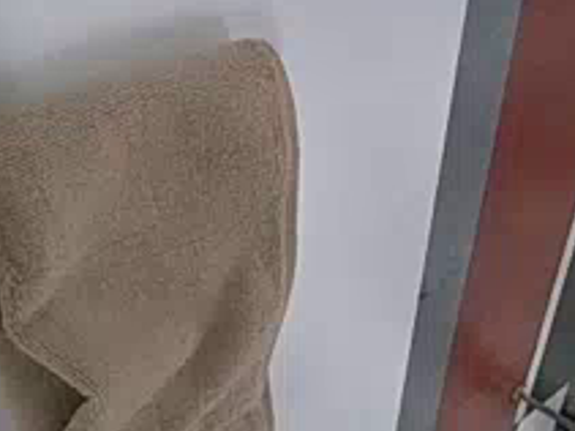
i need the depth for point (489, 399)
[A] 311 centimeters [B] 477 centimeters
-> [A]
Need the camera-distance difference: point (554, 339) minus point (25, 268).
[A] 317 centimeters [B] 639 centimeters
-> [A]
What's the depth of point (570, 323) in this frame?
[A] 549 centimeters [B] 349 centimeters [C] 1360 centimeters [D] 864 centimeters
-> [B]
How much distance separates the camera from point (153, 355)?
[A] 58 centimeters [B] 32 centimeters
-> [B]
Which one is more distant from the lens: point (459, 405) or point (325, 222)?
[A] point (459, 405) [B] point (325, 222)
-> [A]
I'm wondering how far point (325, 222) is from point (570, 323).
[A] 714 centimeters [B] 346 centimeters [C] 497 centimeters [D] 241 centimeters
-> [B]
